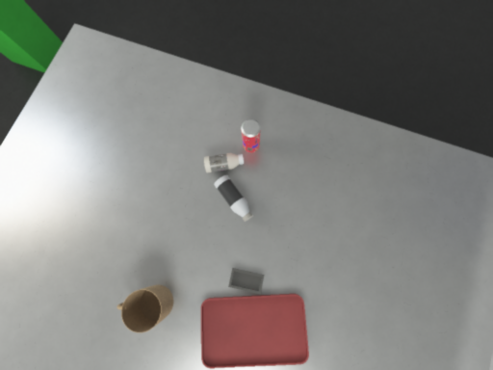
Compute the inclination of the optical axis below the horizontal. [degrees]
approx. 77 degrees
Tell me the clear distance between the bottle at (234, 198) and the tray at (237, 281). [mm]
approx. 136 mm
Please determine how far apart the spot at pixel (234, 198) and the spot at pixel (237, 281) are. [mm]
approx. 238 mm
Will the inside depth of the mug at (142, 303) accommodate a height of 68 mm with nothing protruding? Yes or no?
yes
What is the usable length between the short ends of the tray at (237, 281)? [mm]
approx. 79 mm
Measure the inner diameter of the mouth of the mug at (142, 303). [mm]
approx. 97 mm
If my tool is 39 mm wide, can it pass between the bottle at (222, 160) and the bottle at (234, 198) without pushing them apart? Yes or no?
no
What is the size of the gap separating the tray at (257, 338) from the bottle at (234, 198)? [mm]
approx. 207 mm
